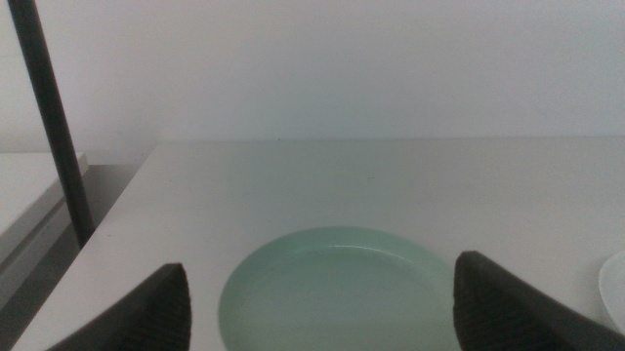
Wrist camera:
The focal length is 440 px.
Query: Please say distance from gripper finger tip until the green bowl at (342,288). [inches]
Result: 10.0
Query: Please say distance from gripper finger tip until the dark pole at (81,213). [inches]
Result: 16.2
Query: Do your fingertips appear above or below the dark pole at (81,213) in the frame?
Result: below
